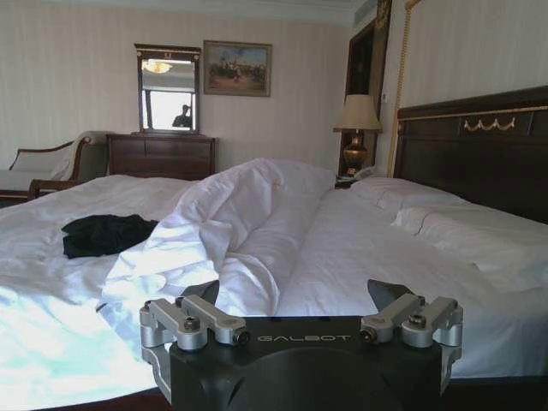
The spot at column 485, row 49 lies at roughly 5.7 feet from the camera.
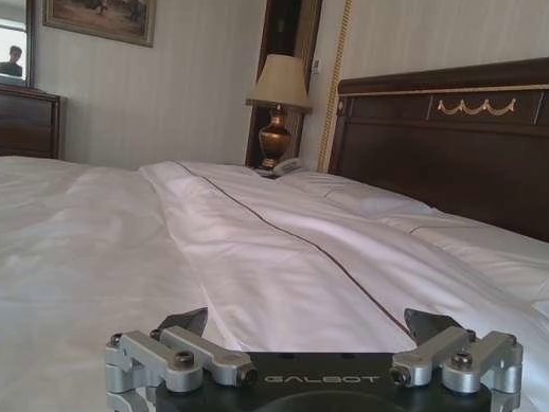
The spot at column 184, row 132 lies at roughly 12.4 feet from the camera.
